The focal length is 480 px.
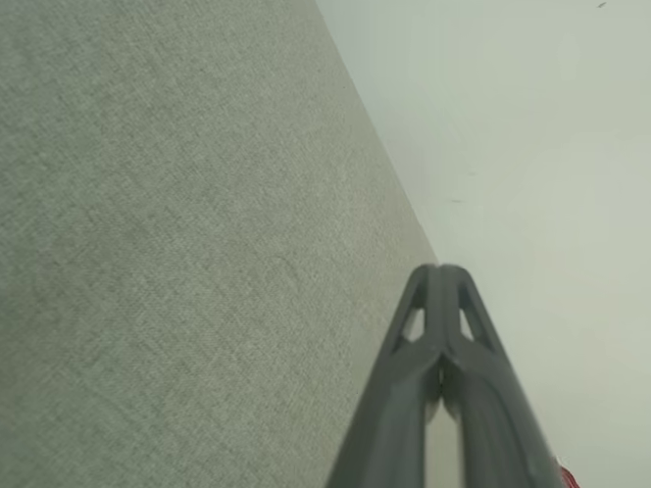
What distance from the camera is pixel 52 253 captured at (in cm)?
15.8

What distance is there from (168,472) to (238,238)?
9.9cm

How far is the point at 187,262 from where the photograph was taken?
0.647ft

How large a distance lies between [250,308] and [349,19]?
18.13 inches

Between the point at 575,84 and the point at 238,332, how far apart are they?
0.524 meters

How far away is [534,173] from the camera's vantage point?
1.975ft

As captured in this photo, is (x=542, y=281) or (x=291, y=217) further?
(x=542, y=281)

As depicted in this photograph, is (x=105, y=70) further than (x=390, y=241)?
No

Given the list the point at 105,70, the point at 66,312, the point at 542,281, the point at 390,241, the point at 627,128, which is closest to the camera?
the point at 66,312

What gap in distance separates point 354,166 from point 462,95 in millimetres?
279

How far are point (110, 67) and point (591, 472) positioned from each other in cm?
105.2

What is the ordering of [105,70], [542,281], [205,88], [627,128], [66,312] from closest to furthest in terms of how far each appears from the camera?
1. [66,312]
2. [105,70]
3. [205,88]
4. [627,128]
5. [542,281]

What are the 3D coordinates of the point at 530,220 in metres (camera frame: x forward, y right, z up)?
(0.635, 0.288, 0.034)

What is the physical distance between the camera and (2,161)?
0.499 ft

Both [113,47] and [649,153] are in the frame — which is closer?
[113,47]

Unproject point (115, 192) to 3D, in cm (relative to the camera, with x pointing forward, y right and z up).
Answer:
(17.9, -7.0, 1.7)

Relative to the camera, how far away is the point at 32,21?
0.171m

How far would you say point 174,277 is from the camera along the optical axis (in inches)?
7.48

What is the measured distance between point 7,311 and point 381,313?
9.10 inches

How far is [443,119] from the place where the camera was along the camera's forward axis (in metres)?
0.599

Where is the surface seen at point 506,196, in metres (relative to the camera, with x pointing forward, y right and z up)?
(0.627, 0.248, 0.067)

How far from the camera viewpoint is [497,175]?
61.6cm

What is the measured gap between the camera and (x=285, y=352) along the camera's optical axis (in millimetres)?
230
